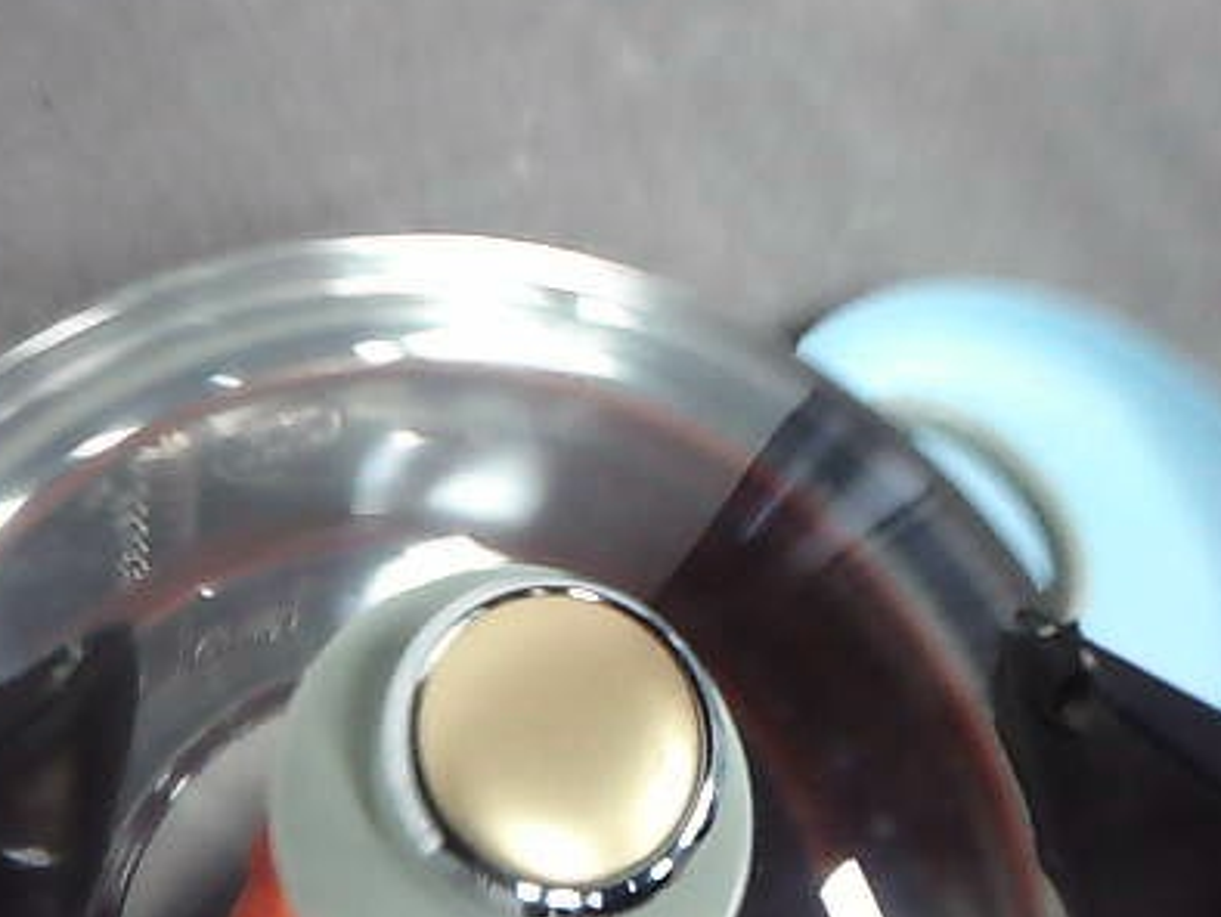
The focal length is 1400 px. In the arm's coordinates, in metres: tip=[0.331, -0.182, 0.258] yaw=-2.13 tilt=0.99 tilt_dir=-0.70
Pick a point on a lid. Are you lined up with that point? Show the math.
Lid: at (565, 779)
Spot straight below the gripper: (492, 825)
Offset right in the image ≈ 0.009 m
Offset up in the image ≈ 0.006 m
Image right, in the arm's axes = (cos(yaw), sin(yaw)) = (cos(-2.13), sin(-2.13)) = (-0.531, -0.848)
Image up, in the arm's axes = (-sin(yaw), cos(yaw)) = (0.848, -0.531)
Move = offset right · image right + offset up · image up = 0.009 · (-0.531, -0.848) + 0.006 · (0.848, -0.531) = (0.000, -0.011) m
Target = tip + move = (0.331, -0.182) + (0.000, -0.011) = (0.331, -0.193) m
Length of the move = √(0.000² + (-0.011)²) = 0.011 m
Lined up (within 0.02 m)? 0.011 < 0.02, so yes
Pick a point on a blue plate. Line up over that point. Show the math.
Blue plate: at (1145, 500)
Spot straight below the gripper: (492, 825)
Offset right in the image ≈ 0.241 m
Offset up in the image ≈ 0.181 m
Image right, in the arm's axes = (cos(yaw), sin(yaw)) = (cos(-2.13), sin(-2.13)) = (-0.531, -0.848)
Image up, in the arm's axes = (-sin(yaw), cos(yaw)) = (0.848, -0.531)
Move = offset right · image right + offset up · image up = 0.241 · (-0.531, -0.848) + 0.181 · (0.848, -0.531) = (0.026, -0.300) m
Target = tip + move = (0.331, -0.182) + (0.026, -0.300) = (0.357, -0.482) m
Length of the move = √(0.026² + (-0.300)²) = 0.301 m
Already lined up (within 0.02 m)? 0.301 ≥ 0.02, so no
